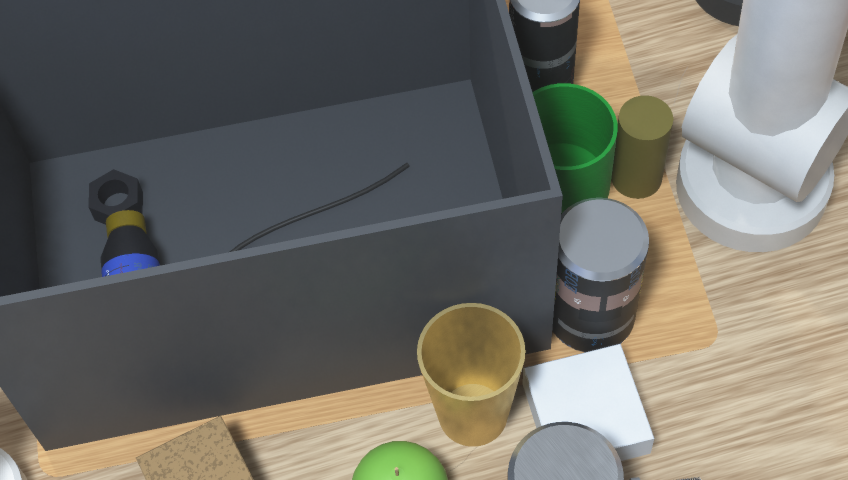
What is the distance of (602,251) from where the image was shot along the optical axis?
1008 mm

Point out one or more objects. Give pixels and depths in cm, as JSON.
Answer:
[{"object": "nut", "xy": [110, 188], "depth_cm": 118.0}, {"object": "box", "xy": [591, 398], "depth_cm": 105.4}]

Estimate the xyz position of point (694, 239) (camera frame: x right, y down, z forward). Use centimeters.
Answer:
(21.0, 0.0, 115.0)

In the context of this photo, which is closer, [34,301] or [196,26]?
[34,301]

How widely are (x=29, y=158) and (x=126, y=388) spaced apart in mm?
271

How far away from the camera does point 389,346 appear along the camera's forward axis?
1049 millimetres

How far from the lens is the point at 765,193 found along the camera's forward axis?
1.11 metres

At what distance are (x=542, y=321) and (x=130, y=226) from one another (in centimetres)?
32.4

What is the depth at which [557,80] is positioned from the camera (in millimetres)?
1166

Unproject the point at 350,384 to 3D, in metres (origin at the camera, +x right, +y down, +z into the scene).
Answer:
(-0.054, 0.106, 1.090)

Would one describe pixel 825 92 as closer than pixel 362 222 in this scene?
Yes

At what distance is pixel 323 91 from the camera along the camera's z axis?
47.40 inches

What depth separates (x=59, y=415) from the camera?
1.04 meters

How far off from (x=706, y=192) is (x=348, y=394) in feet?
1.02

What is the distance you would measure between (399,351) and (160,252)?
0.23m

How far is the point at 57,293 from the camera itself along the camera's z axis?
897mm

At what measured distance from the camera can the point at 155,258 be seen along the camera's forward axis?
112.3 centimetres

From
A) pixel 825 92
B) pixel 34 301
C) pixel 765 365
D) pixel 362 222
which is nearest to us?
pixel 34 301
